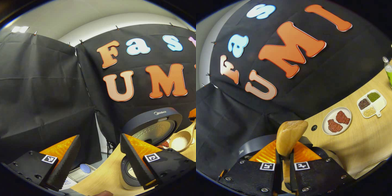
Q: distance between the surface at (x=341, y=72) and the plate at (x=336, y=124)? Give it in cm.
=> approx. 38.4cm
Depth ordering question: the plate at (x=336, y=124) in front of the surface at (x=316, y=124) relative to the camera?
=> yes
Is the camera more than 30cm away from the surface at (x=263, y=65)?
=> yes
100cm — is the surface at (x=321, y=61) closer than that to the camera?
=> yes
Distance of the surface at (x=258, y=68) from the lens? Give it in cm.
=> approx. 58.0cm
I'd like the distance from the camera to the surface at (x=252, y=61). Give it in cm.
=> approx. 54.2cm
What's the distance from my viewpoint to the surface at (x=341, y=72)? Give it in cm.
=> approx. 50.2cm
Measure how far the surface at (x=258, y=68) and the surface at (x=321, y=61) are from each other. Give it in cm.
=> approx. 45.1cm
